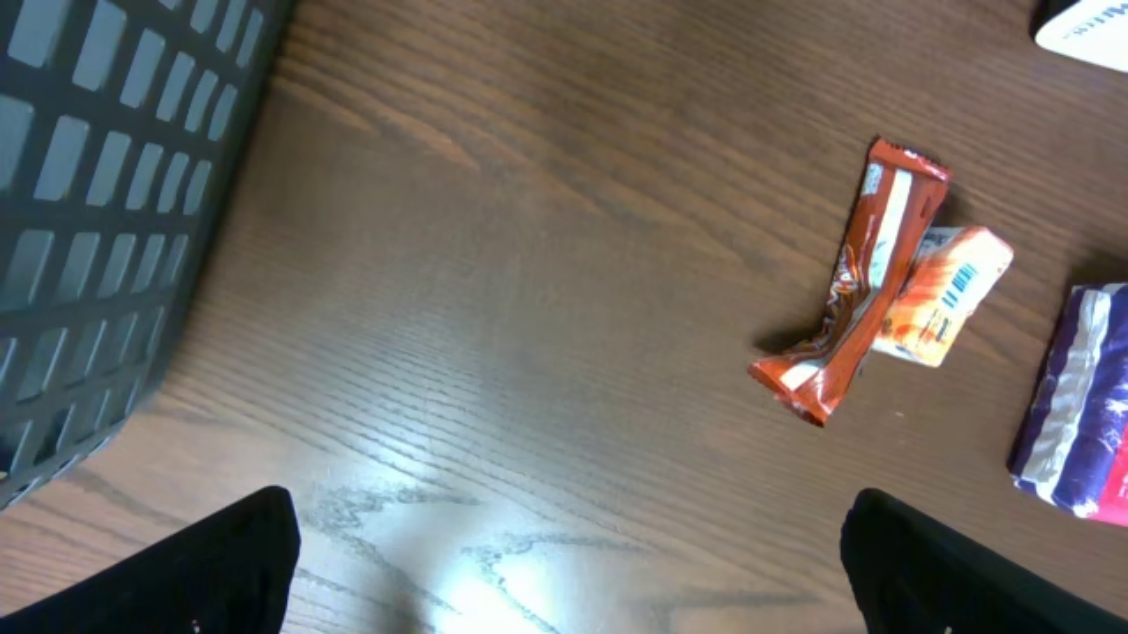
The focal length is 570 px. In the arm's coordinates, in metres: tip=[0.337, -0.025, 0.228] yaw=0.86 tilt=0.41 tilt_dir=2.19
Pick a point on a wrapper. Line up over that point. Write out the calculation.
Wrapper: pixel (1070, 458)
Where the gripper would land: (523, 351)
Offset right in the image ≈ 0.324 m
Offset up in the image ≈ -0.061 m
Image right, in the arm's axes = (cos(yaw), sin(yaw)) = (cos(0.86), sin(0.86)) = (0.652, 0.758)
Image up, in the arm's axes = (-sin(yaw), cos(yaw)) = (-0.758, 0.652)
Move = offset right * image right + offset up * image up = 0.324 * (0.652, 0.758) + (-0.061) * (-0.758, 0.652) = (0.257, 0.206) m
Target = tip + move = (0.337, -0.025) + (0.257, 0.206) = (0.594, 0.181) m
Distance to move = sqrt(0.257^2 + 0.206^2) = 0.329 m
Lined up to begin with (within 0.02 m)? 0.329 >= 0.02, so no
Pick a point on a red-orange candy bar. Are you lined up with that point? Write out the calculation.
Red-orange candy bar: pixel (808, 375)
Where the gripper would land: (523, 351)
Offset right in the image ≈ 0.154 m
Offset up in the image ≈ -0.010 m
Image right, in the arm's axes = (cos(yaw), sin(yaw)) = (cos(0.86), sin(0.86)) = (0.652, 0.758)
Image up, in the arm's axes = (-sin(yaw), cos(yaw)) = (-0.758, 0.652)
Move = offset right * image right + offset up * image up = 0.154 * (0.652, 0.758) + (-0.010) * (-0.758, 0.652) = (0.108, 0.110) m
Target = tip + move = (0.337, -0.025) + (0.108, 0.110) = (0.445, 0.085) m
Distance to move = sqrt(0.108^2 + 0.110^2) = 0.154 m
Lined up (within 0.02 m)? 0.154 >= 0.02, so no
